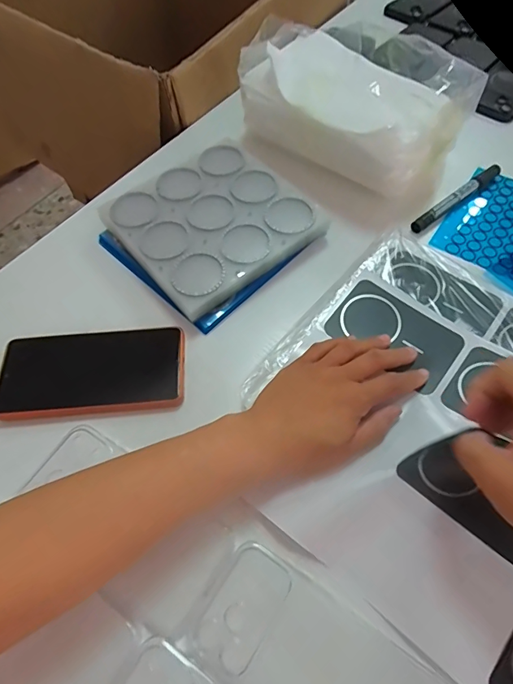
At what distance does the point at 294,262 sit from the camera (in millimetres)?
447

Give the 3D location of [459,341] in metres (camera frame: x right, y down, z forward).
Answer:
(0.180, -0.001, 0.377)

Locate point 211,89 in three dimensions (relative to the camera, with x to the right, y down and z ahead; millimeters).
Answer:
(-61, -339, 571)

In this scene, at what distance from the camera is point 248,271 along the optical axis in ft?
1.323

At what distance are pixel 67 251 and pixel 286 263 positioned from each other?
0.248 m

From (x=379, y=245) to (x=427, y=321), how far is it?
92 mm

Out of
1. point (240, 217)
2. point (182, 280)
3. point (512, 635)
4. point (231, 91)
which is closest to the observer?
point (512, 635)

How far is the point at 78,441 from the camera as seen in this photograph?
348mm

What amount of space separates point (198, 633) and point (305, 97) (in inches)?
18.83

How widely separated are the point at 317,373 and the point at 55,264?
330 mm

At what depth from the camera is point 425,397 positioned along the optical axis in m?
0.352

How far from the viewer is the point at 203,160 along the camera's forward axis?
1.572ft

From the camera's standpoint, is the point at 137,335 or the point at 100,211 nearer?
the point at 137,335

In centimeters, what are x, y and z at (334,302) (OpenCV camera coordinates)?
(7.5, -3.7, 40.5)

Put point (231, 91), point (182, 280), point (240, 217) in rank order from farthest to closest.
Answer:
1. point (231, 91)
2. point (240, 217)
3. point (182, 280)

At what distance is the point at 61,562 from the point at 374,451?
0.733ft

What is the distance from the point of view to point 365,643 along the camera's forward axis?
0.287 metres

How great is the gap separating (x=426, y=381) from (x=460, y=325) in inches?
2.73

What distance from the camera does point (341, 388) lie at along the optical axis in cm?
32.3

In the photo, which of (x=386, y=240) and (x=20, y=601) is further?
(x=386, y=240)

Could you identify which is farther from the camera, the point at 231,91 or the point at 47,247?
the point at 231,91

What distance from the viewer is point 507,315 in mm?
387

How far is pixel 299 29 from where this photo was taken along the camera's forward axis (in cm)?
52.3
